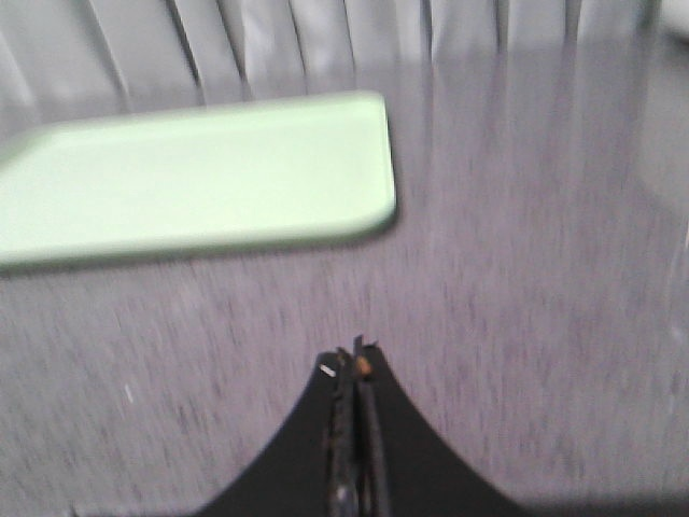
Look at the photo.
Which sits further from the lens, the point at <353, 368> or the point at <69, 152>?
a. the point at <353, 368>
b. the point at <69, 152>
b
Quick check: how far is the point at <69, 152> from the point at <353, 368>?
a. 524mm
b. 4249mm
c. 1053mm
d. 2115mm
a
How long would a straight line from the point at <623, 269> to the point at <298, 231> be?
a. 180mm
b. 86mm
c. 375mm
a
The point at <623, 269> vs the point at <430, 416>: how much deeper into the scene is the first?
a. 31mm
b. 64mm
b
Estimate the camera's range to the point at <627, 448>.
a. 186mm
b. 114mm
a
How far into the scene is the point at <41, 399>, counting from the camera?
a. 241mm
b. 80mm
c. 167mm
d. 116mm
a
